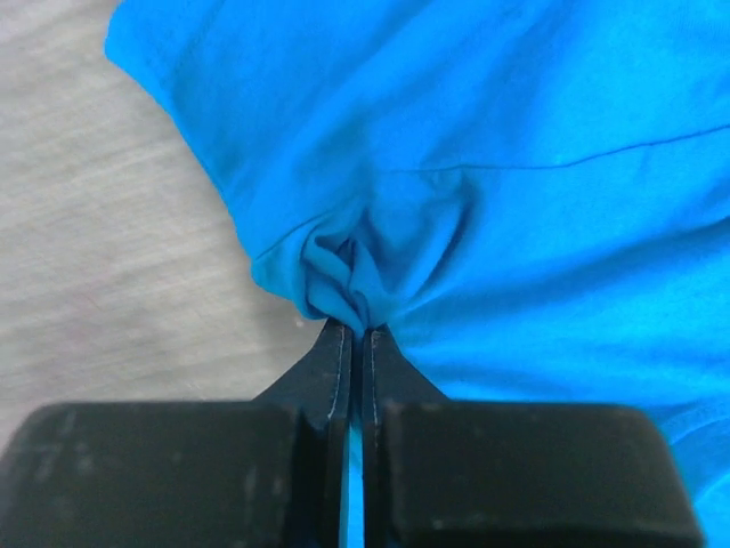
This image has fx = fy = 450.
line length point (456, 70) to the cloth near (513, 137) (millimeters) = 25
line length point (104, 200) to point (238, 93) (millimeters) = 56
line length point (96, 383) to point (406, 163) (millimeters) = 137
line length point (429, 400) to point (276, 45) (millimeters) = 101
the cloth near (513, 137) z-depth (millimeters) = 127
